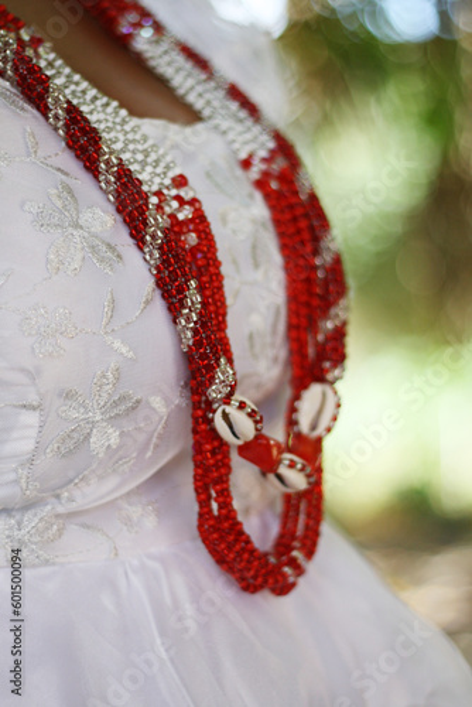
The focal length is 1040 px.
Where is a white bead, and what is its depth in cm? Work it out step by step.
Location: (317, 409)
Opposite edges: (310, 436), (324, 383)
Size in pixels = sqrt((324 - 310)^2 + (436 - 383)^2) = 55 px
Actual size ≈ 2.2 cm
Depth = focal length * actual size / size in pixels = 1040 * 2.2 / 55 = 41.6 cm
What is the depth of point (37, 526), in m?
0.357
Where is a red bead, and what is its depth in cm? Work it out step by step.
Location: (262, 451)
Opposite edges: (238, 447), (280, 456)
Size in pixels = sqrt((280 - 238)^2 + (456 - 447)^2) = 43 px
Actual size ≈ 1.6 cm
Depth = focal length * actual size / size in pixels = 1040 * 1.6 / 43 = 38.7 cm
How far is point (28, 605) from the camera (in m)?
0.350
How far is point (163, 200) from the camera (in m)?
0.385
